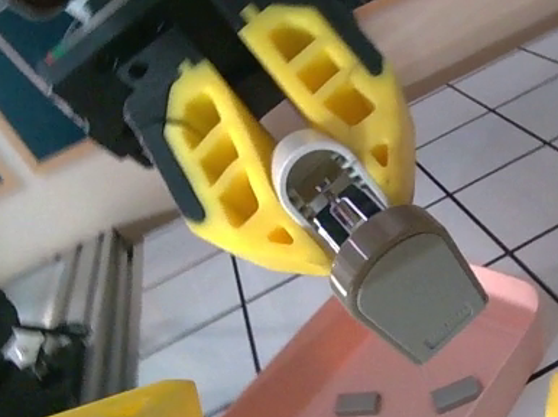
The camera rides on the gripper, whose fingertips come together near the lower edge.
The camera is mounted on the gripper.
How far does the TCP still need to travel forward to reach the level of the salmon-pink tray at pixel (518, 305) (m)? 0.206 meters
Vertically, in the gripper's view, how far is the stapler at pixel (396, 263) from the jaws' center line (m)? 0.009 meters up
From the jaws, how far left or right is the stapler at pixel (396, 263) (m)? 0.006 meters right
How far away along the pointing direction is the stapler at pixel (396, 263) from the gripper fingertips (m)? 0.029 meters
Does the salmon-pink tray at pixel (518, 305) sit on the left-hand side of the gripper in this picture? no
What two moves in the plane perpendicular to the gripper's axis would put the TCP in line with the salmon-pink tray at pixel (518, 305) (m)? 0.092 meters right and 0.136 meters down
